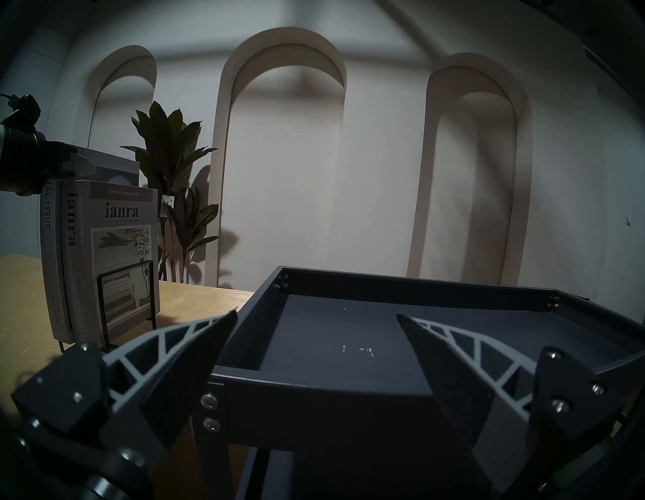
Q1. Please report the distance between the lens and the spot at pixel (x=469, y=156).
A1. Roughly 5.3 ft

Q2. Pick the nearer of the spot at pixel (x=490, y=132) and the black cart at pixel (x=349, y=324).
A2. The black cart at pixel (x=349, y=324)

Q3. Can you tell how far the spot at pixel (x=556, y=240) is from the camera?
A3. Roughly 4.7 ft

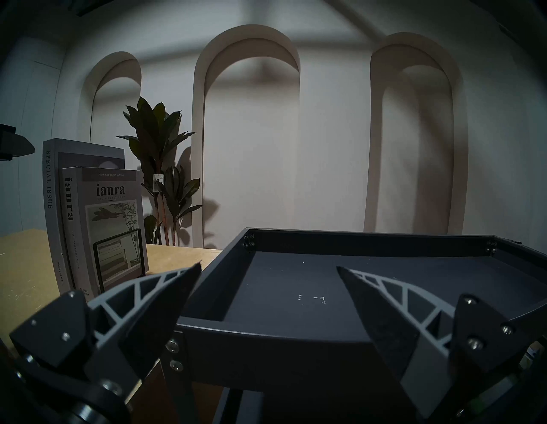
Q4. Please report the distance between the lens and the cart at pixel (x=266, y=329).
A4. Roughly 0.5 ft

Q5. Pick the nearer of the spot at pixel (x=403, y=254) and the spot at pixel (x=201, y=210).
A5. The spot at pixel (x=403, y=254)

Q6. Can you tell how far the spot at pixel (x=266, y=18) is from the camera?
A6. Roughly 4.4 ft

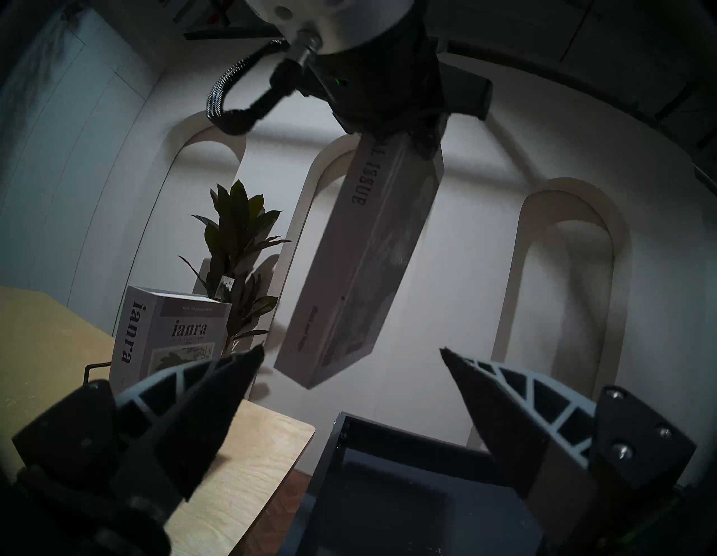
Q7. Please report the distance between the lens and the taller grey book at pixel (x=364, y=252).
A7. Roughly 0.7 ft

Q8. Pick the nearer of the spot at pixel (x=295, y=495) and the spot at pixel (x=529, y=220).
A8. The spot at pixel (x=295, y=495)

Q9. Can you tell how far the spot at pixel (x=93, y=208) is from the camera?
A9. Roughly 6.1 ft

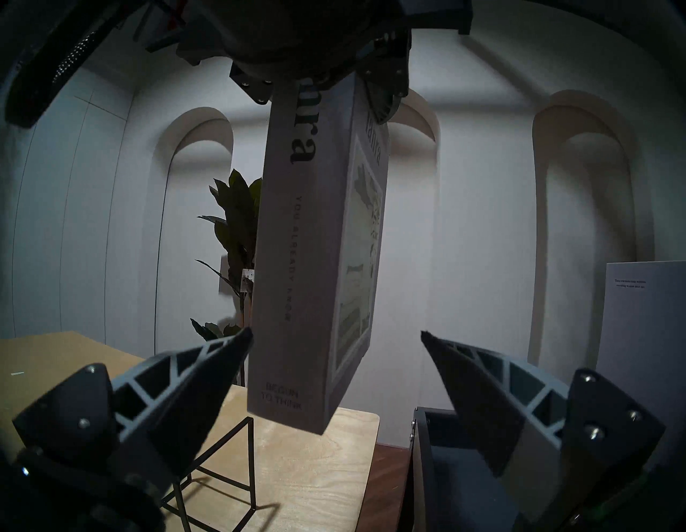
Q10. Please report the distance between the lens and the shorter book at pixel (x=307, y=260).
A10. Roughly 0.4 ft

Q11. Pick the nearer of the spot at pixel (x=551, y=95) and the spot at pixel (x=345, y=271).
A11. The spot at pixel (x=345, y=271)

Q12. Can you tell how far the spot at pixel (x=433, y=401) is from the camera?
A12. Roughly 4.2 ft

